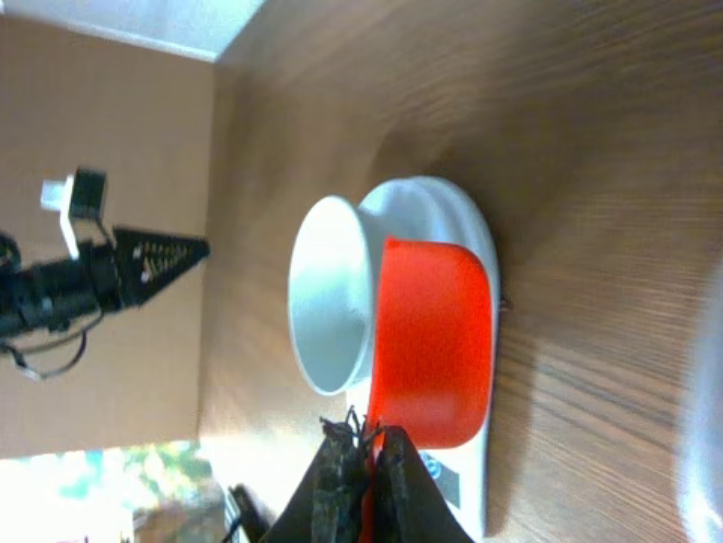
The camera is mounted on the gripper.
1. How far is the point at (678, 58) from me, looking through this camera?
approximately 20.2cm
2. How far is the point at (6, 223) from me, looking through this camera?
approximately 89.1cm
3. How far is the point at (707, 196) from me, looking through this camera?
approximately 19.1cm
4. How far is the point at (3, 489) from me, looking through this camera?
approximately 214.4cm
